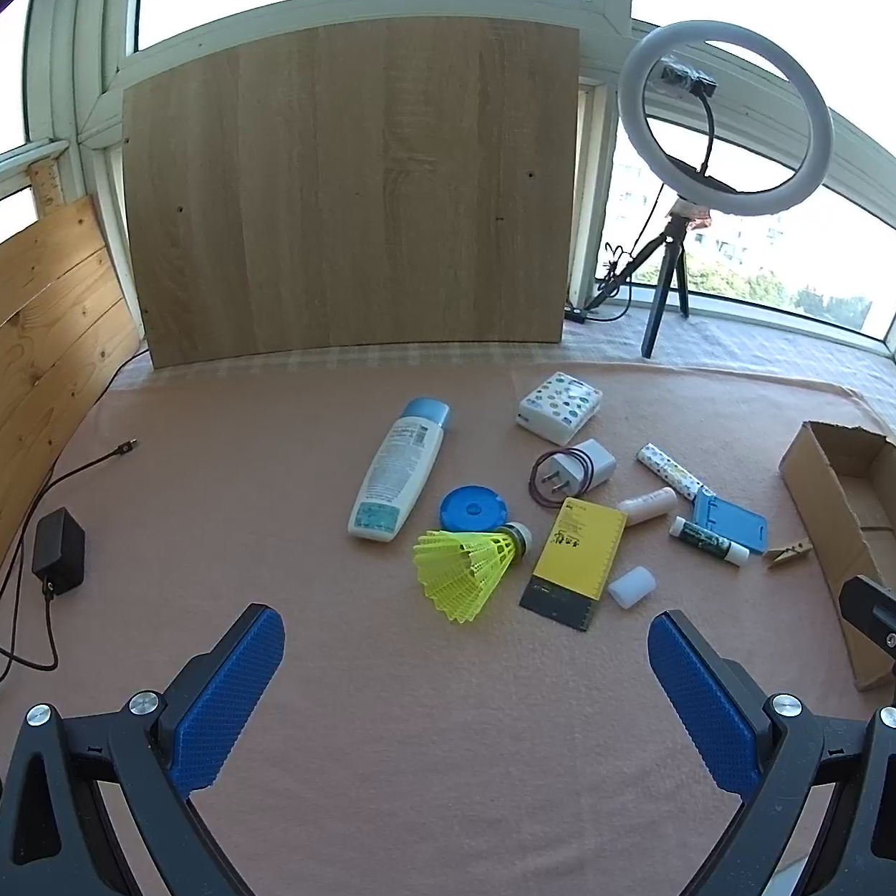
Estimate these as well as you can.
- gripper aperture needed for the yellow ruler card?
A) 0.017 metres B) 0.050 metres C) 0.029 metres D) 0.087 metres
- B)
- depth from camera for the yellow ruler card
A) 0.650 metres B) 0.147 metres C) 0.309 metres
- C)
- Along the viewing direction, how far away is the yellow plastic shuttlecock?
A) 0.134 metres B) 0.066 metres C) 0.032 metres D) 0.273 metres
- D)
